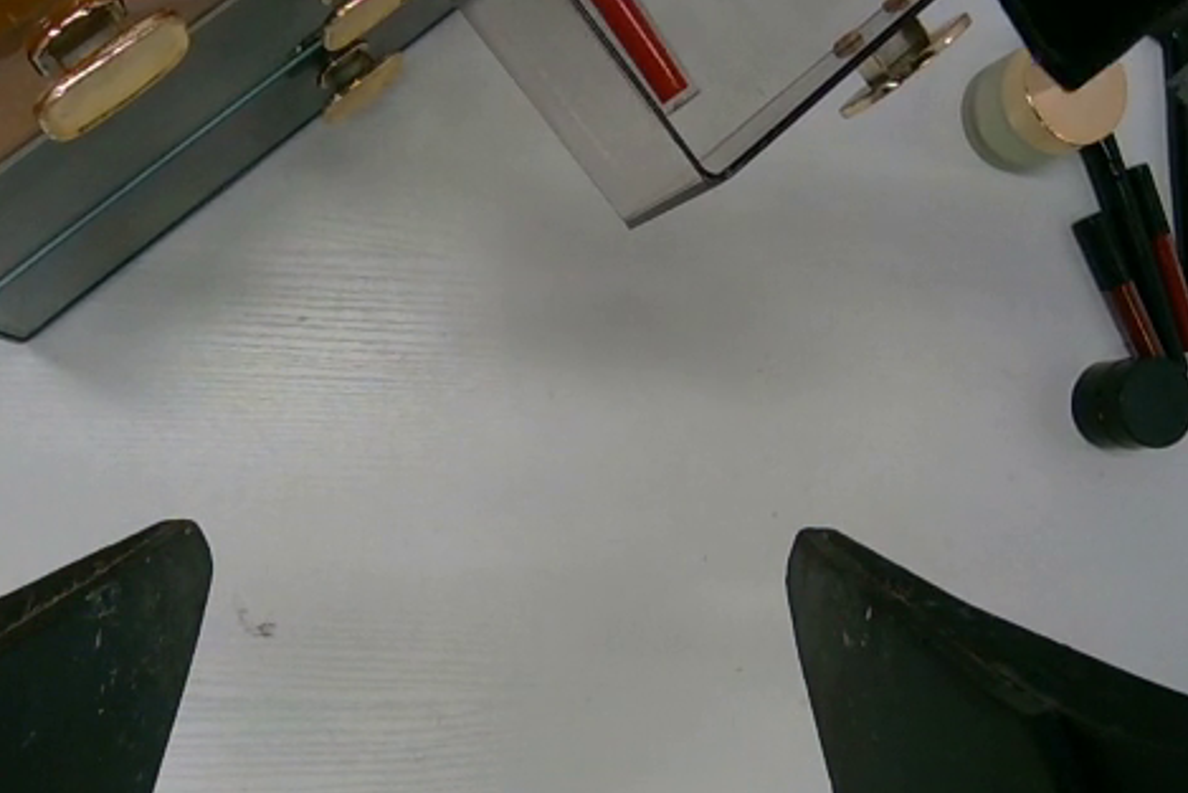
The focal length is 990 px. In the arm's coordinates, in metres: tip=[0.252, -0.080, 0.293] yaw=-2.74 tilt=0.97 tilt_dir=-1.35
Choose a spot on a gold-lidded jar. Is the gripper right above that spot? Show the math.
Gold-lidded jar: at (1039, 105)
Spot straight below the gripper: (363, 507)
Error right in the picture ~ 0.298 m
Error up in the picture ~ 0.182 m
Picture right, in the arm's axes = (cos(yaw), sin(yaw)) = (cos(-2.74), sin(-2.74)) = (-0.920, -0.391)
Picture up, in the arm's axes = (-sin(yaw), cos(yaw)) = (0.391, -0.920)
Move = error right * picture right + error up * picture up = 0.298 * (-0.920, -0.391) + 0.182 * (0.391, -0.920) = (-0.203, -0.284) m
Target = tip + move = (0.252, -0.080) + (-0.203, -0.284) = (0.049, -0.364) m
Length of the move = sqrt((-0.203)**2 + (-0.284)**2) = 0.349 m
Lined up (within 0.02 m)? 0.349 >= 0.02, so no
